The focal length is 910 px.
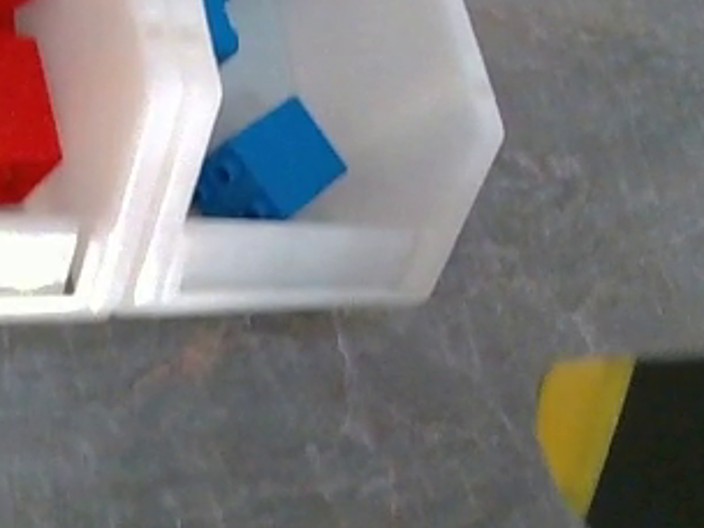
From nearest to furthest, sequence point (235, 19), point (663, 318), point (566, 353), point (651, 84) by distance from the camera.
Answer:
1. point (235, 19)
2. point (566, 353)
3. point (663, 318)
4. point (651, 84)

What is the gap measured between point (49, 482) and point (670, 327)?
1.119ft

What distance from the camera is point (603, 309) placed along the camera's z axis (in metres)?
0.448

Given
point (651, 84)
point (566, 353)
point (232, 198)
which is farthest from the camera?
point (651, 84)

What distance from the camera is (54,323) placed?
25.8 centimetres

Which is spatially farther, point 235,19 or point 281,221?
point 235,19

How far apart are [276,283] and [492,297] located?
147 mm

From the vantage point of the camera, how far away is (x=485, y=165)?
0.301 m

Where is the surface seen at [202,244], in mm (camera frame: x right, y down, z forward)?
(-41, -5, 246)

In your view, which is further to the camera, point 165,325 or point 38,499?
point 165,325

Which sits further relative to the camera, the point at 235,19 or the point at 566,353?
the point at 566,353

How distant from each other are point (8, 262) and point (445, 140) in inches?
5.91

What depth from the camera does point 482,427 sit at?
0.364 meters

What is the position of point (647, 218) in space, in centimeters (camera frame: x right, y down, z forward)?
(15.3, -2.3, 50.4)

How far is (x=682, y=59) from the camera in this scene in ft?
1.984

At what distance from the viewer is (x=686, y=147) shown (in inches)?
22.23

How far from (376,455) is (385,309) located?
0.189ft

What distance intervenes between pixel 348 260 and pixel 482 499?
11.9 centimetres

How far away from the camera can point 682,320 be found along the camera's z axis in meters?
0.490

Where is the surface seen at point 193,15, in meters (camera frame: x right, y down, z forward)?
(-0.040, -0.062, 0.225)

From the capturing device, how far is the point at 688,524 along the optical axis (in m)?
0.176

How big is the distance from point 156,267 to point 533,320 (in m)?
0.216

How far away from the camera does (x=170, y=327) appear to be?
11.18 inches
